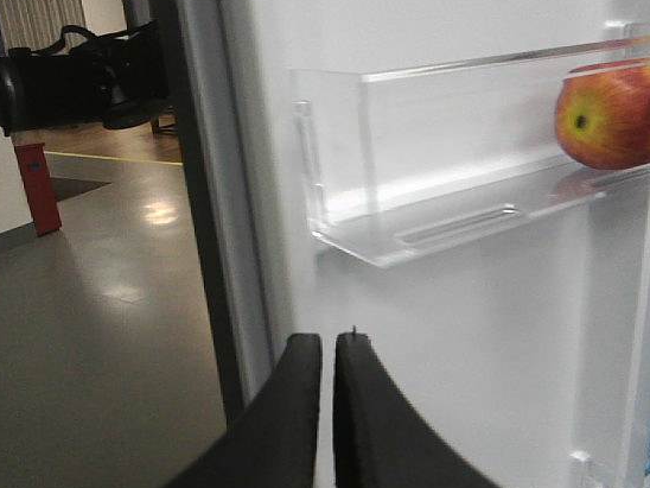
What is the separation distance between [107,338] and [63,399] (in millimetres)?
382

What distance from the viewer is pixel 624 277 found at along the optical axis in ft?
1.502

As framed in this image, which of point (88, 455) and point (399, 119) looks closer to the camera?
point (399, 119)

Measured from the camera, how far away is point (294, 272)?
10.63 inches

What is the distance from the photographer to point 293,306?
27.5cm

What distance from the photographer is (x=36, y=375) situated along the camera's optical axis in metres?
2.232

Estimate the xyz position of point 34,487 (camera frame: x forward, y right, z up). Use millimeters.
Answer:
(1698, -820, -689)

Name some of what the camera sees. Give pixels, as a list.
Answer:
- clear bin [425,189]

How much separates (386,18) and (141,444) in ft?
5.834

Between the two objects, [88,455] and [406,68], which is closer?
[406,68]

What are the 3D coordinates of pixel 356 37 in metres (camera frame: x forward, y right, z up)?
(0.295, 0.016, 0.105)

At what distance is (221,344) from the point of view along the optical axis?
314 millimetres

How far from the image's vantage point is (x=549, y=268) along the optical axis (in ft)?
1.453

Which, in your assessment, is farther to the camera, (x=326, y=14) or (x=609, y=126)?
(x=609, y=126)

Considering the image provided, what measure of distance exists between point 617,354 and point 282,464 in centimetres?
47.8

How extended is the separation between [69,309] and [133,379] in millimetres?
758

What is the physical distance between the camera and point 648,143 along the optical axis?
1.119ft

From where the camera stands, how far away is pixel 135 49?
452 mm
